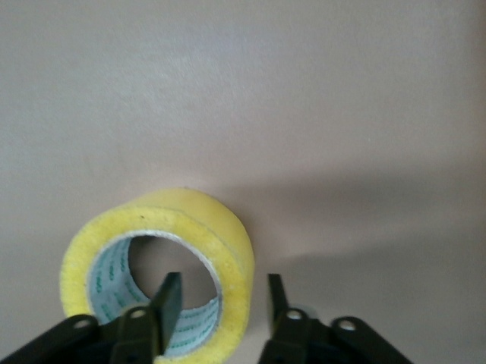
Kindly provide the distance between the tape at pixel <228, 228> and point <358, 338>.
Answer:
0.094 m
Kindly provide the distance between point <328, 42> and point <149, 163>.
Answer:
0.143 m
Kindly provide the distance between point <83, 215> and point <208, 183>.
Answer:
0.098 m
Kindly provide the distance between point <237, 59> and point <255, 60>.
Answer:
0.011 m
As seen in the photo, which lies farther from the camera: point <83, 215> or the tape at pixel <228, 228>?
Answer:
Point <83, 215>
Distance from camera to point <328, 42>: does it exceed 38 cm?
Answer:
No
